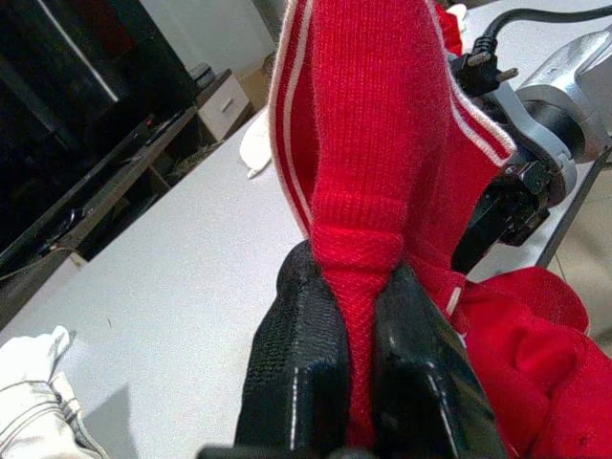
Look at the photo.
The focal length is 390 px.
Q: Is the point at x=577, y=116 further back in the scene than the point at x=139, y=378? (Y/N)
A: N
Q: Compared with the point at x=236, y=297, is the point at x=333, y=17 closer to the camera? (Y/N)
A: Y
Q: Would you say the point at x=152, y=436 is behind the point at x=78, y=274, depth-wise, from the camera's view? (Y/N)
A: N
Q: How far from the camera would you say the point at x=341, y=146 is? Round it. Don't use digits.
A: seven centimetres
